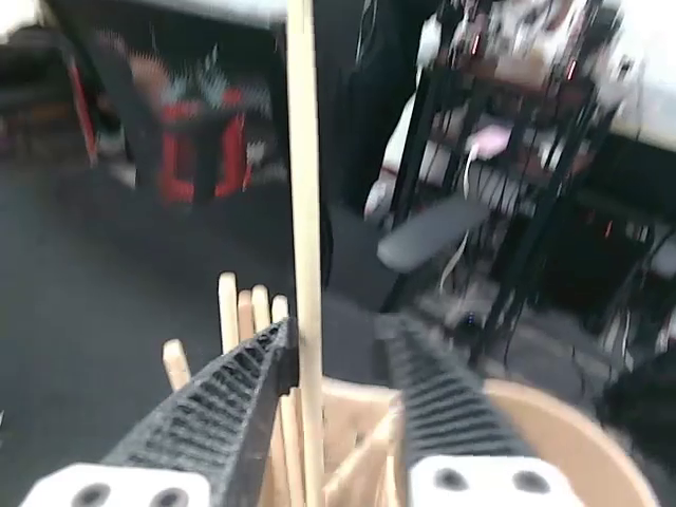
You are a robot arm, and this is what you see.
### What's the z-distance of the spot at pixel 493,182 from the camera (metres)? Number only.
1.430

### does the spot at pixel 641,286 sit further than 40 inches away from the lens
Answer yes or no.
Yes

